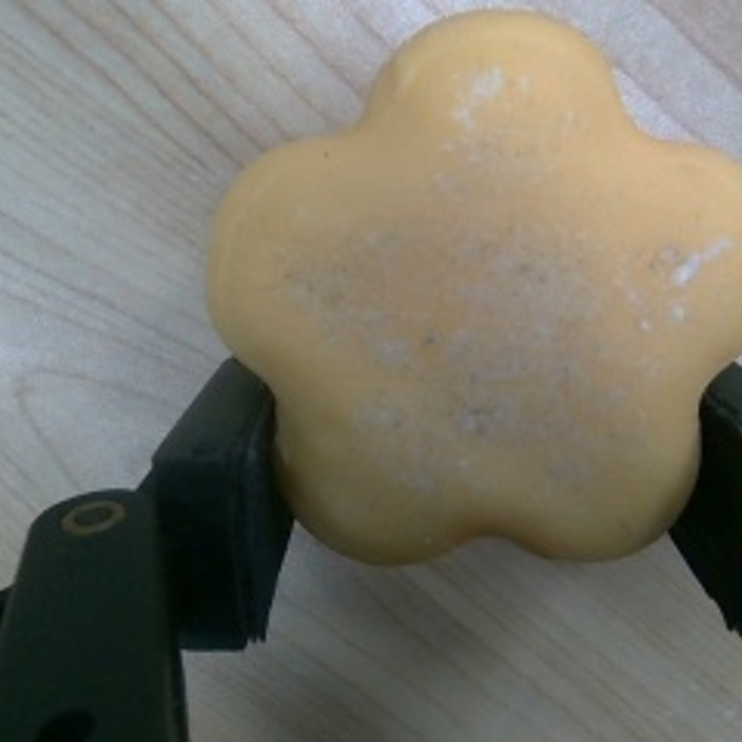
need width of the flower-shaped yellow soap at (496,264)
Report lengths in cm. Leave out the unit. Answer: 5.6
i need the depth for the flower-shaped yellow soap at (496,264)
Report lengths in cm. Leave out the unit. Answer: 6.6
